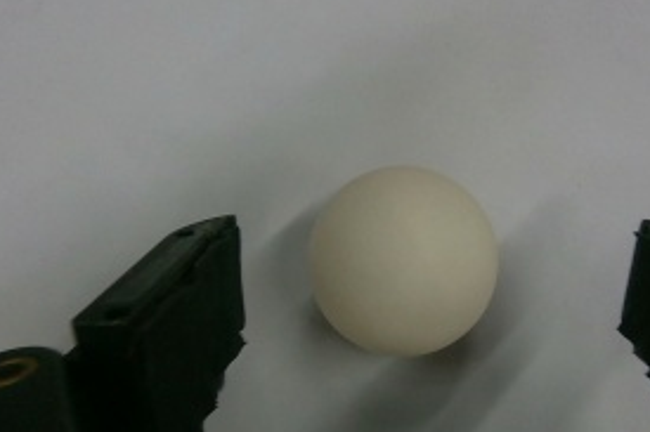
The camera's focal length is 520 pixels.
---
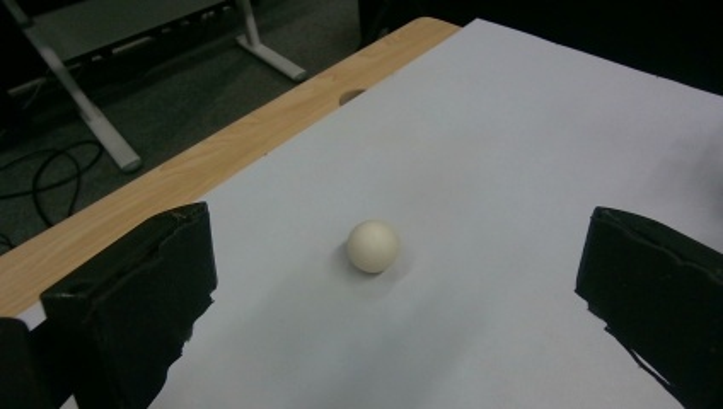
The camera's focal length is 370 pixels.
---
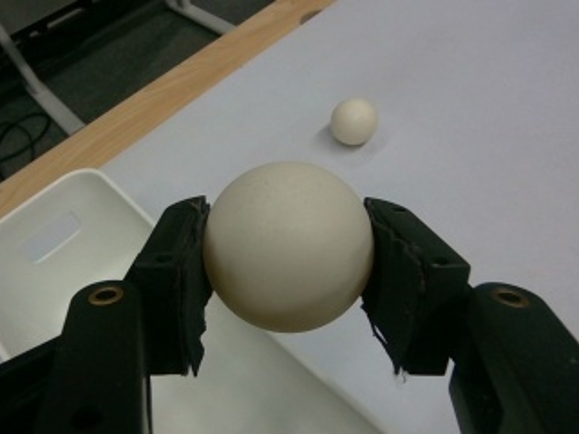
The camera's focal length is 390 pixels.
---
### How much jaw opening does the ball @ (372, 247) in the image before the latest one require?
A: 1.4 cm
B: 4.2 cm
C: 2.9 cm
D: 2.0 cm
B

